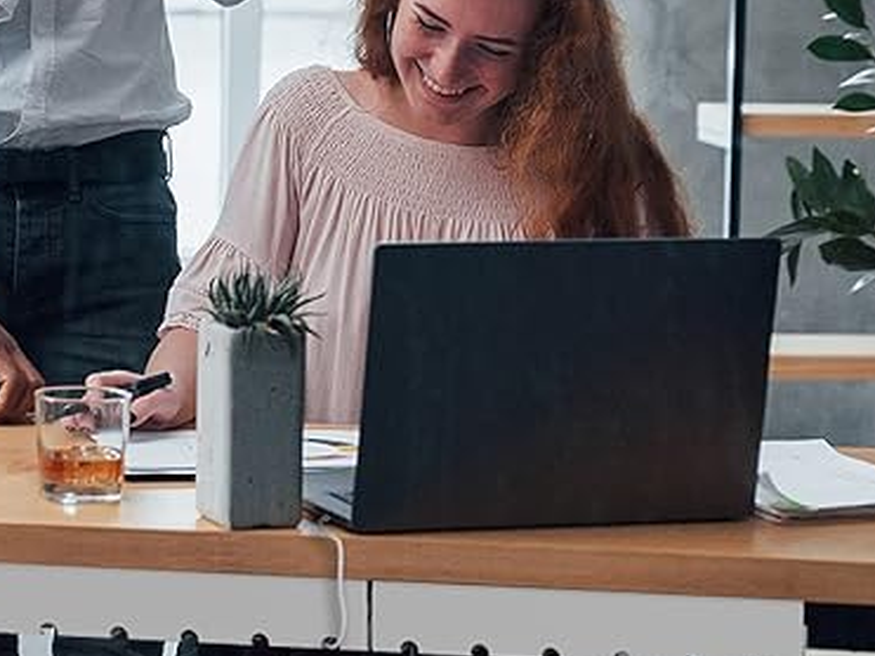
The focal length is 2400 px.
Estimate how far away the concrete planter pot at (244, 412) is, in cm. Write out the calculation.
Opposite edges: (250, 329), (246, 531)
Actual span ≈ 13.4 cm
Span in the image = √((250 - 246)² + (531 - 329)²) = 202 px
Distance = focal length × actual span / span in the image = 2400 × 13.4 / 202 = 159.2 cm
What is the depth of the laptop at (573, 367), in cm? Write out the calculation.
Opposite edges: (306, 474), (759, 465)
Actual span ≈ 29.4 cm
Span in the image = √((759 - 306)² + (474 - 465)²) = 453 px
Distance = focal length × actual span / span in the image = 2400 × 29.4 / 453 = 155.8 cm
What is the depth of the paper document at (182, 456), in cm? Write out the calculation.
Opposite edges: (126, 456), (356, 450)
Actual span ≈ 17.8 cm
Span in the image = √((356 - 126)² + (456 - 450)²) = 230 px
Distance = focal length × actual span / span in the image = 2400 × 17.8 / 230 = 185.7 cm
